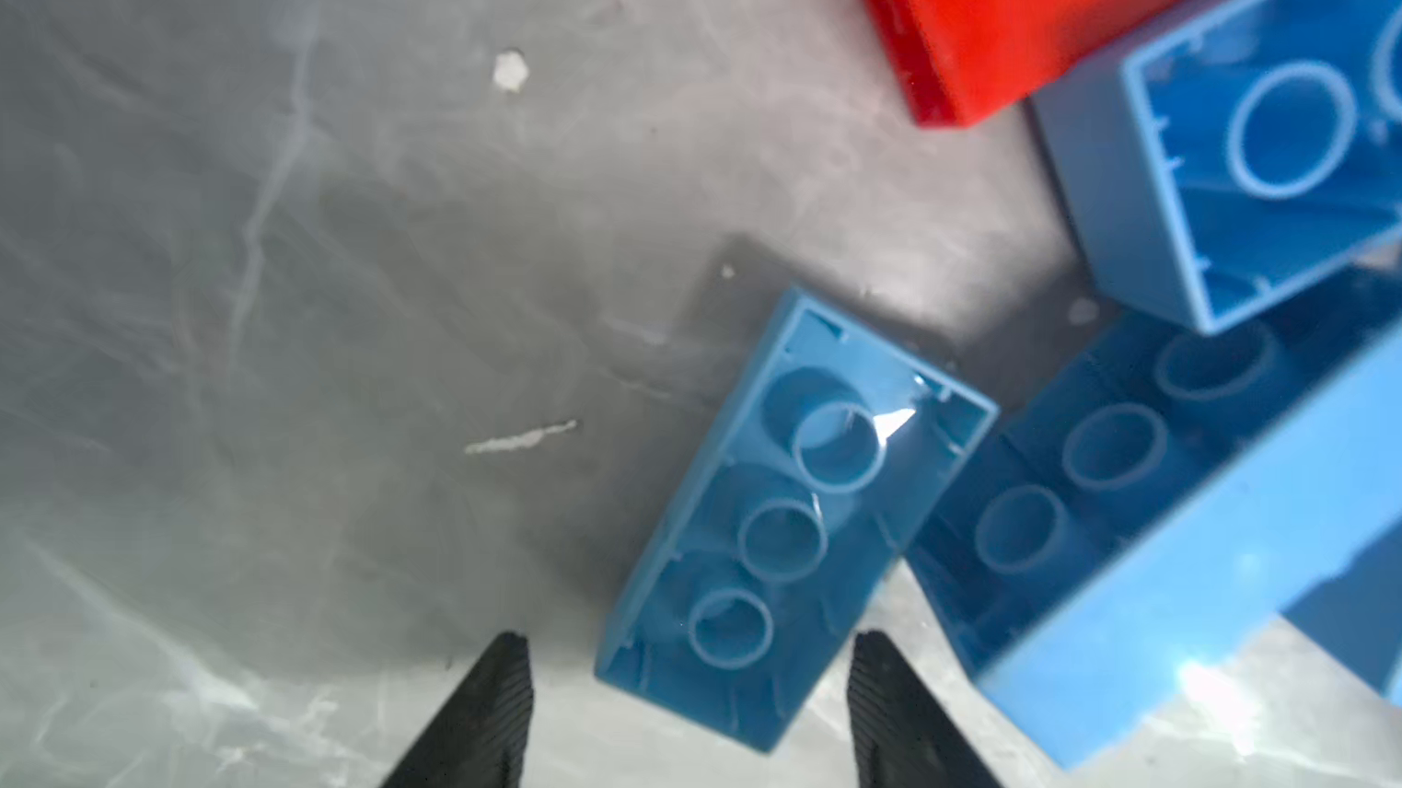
### Should a planner that only sees the left half of the picture be able to grasp the blue brick at column 1200, row 469?
no

### Tapping the blue lego at column 844, row 435 on its right side as the camera sees it: will that move the blue lego at column 844, row 435 away from the blue brick at column 1200, row 469?
yes

